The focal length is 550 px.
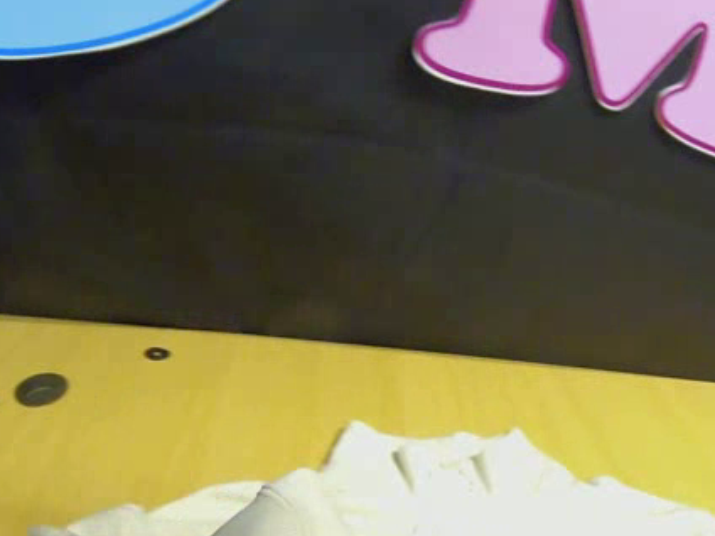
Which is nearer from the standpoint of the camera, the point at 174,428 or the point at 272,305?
the point at 174,428

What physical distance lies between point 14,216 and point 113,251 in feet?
0.37

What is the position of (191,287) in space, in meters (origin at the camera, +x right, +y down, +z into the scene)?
(-0.165, 0.018, 0.524)

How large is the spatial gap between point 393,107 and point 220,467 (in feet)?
1.15

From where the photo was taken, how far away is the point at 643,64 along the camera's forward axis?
1.232 ft

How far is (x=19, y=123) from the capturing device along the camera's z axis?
0.39 metres

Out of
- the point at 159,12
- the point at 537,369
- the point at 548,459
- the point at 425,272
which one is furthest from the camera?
the point at 537,369

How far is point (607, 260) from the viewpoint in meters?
0.50

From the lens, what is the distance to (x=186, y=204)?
45.9 cm

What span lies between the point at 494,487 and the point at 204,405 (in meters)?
0.27

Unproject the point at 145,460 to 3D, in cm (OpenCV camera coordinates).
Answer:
(-17.4, 17.0, 38.6)

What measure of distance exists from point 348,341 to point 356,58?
13.28 inches

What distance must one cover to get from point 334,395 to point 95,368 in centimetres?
25.2

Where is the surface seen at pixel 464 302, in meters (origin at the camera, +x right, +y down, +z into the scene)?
(0.107, 0.037, 0.533)

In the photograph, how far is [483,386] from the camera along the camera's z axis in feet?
1.80

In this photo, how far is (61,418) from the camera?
16.63 inches

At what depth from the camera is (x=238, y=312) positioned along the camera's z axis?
54.7 centimetres

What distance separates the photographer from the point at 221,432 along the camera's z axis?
0.43 meters

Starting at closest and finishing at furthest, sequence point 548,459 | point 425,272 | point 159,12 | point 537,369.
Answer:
point 159,12, point 548,459, point 425,272, point 537,369

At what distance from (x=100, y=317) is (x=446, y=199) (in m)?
0.40

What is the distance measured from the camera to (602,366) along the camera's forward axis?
597mm

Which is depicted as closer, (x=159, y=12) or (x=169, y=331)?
(x=159, y=12)

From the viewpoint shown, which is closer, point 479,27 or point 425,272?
point 479,27
